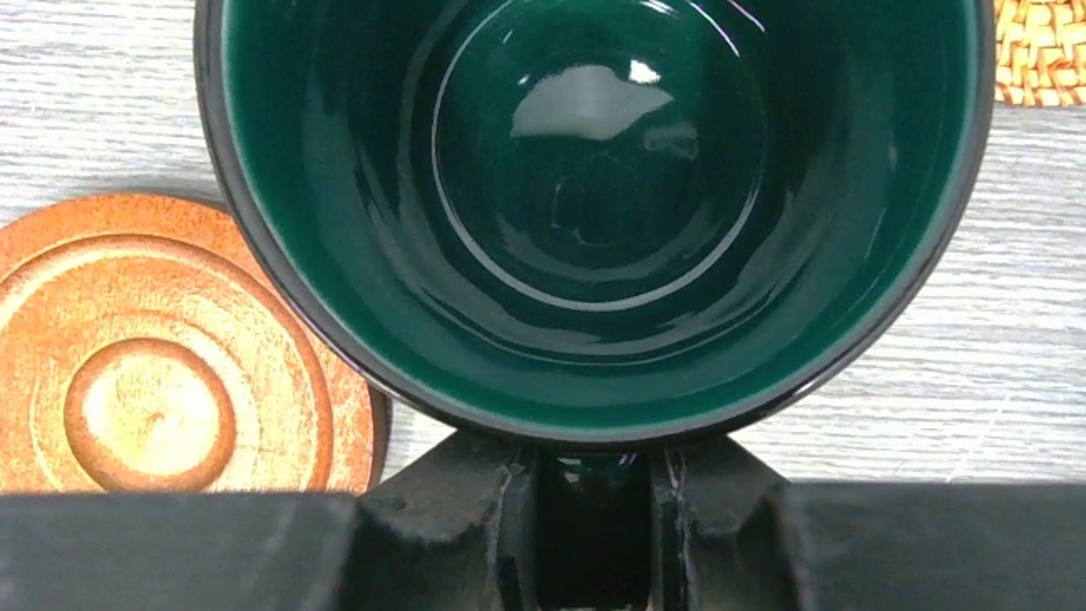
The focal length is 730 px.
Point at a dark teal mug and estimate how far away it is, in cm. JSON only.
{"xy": [596, 101], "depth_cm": 13.5}
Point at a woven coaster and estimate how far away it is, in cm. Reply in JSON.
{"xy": [1080, 51], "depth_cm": 16.5}
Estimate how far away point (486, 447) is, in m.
0.10
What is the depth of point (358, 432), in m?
0.17
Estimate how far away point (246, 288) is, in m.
0.17
